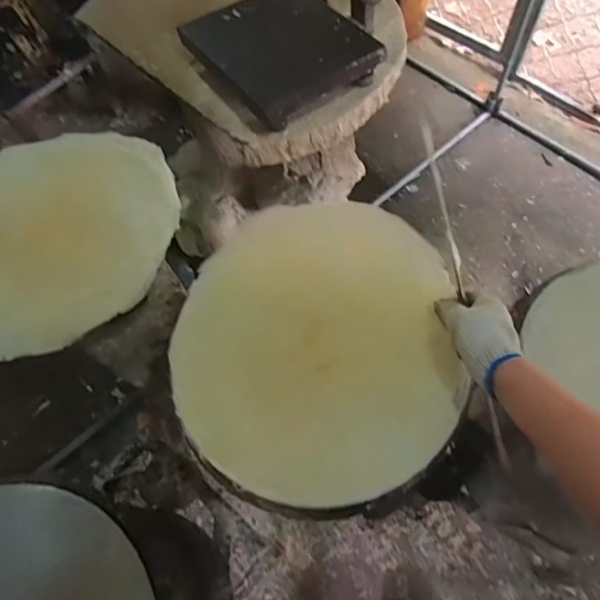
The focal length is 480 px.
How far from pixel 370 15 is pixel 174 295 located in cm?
74.1

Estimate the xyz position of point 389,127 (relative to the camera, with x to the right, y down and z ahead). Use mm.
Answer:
(369, -711, 1889)

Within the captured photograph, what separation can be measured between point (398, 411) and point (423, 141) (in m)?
1.509

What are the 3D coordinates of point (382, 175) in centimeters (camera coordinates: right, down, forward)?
(33.4, -50.4, 187.8)

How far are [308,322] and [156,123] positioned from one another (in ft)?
5.878

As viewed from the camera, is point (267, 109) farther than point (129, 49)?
No

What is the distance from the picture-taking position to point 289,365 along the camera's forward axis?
0.749 m

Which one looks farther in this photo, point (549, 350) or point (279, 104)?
point (279, 104)

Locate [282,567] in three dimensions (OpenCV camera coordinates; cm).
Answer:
(-3.6, 64.8, 129.8)

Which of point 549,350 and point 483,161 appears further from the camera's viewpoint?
point 483,161

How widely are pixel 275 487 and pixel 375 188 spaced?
144.2 cm

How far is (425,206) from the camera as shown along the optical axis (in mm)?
1819

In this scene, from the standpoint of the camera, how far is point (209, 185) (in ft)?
4.649

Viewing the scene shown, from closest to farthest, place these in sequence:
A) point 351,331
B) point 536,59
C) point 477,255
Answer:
point 351,331, point 477,255, point 536,59

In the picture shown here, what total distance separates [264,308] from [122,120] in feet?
5.839

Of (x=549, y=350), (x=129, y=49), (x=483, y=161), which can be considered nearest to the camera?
(x=549, y=350)

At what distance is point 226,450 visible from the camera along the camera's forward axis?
2.213ft

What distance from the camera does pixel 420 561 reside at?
128.0cm

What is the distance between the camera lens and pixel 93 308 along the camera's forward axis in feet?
2.381

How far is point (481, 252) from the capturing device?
1.644 m

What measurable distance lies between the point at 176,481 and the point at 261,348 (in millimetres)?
450

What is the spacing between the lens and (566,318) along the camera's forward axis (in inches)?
25.25

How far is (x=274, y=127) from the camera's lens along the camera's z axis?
93.3cm
